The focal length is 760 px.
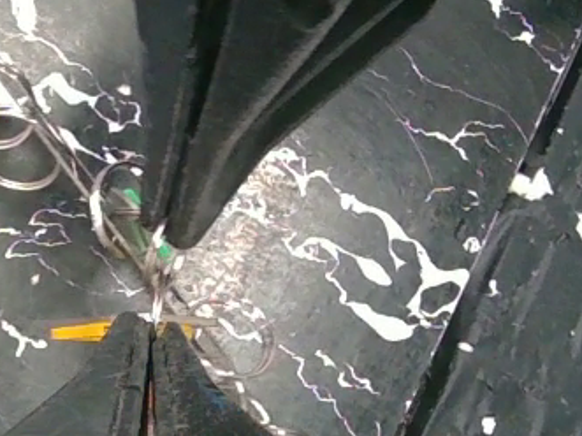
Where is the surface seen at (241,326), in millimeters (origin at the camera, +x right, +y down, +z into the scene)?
(-18, 37, 263)

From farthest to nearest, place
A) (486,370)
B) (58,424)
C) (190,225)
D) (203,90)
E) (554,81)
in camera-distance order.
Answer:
(554,81) → (486,370) → (190,225) → (203,90) → (58,424)

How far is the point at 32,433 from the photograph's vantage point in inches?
3.27

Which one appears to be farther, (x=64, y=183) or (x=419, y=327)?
(x=419, y=327)

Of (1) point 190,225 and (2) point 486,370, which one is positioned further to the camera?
(2) point 486,370

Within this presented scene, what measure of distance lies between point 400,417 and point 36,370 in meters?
0.13

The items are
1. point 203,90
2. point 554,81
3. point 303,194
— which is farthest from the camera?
point 554,81

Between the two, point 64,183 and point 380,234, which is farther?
point 380,234

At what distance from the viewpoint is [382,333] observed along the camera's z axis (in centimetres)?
28.3

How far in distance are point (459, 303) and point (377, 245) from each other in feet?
0.14

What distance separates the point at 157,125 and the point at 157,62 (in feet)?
0.05

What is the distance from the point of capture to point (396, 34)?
0.545ft

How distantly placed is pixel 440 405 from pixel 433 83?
0.12 m

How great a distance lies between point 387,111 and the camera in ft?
0.97

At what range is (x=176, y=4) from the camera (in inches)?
4.93

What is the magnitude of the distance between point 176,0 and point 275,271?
15.6 cm

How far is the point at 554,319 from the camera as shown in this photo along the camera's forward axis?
1.031 ft

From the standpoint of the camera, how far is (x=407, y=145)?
0.30 m

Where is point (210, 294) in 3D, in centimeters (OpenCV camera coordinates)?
(-2.8, 2.6, 26.0)

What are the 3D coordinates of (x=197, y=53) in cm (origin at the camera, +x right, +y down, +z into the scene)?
(-1.7, -2.9, 13.3)

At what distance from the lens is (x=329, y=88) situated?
170 mm

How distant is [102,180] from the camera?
0.823 ft

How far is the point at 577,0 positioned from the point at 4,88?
0.24 meters
